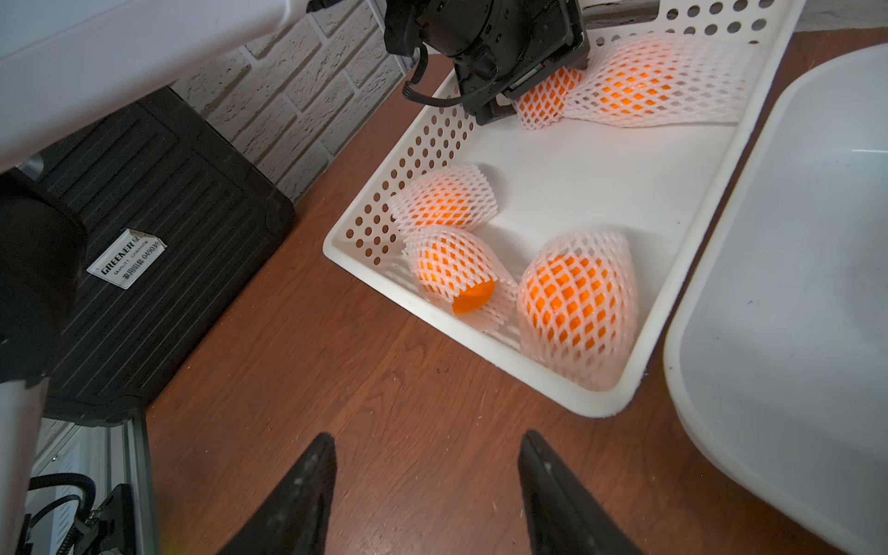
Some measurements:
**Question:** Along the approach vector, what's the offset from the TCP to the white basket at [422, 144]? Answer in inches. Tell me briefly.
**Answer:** Approx. 11.5 inches.

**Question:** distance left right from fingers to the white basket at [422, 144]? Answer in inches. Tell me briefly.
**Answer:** About 0.4 inches to the left, I think.

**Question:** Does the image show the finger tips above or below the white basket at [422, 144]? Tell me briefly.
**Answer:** The finger tips appear below the white basket at [422, 144] in the image.

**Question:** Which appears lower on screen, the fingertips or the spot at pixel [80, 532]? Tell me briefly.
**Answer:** The spot at pixel [80, 532] is lower in the image.

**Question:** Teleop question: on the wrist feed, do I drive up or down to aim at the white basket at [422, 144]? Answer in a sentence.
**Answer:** That's a move up.

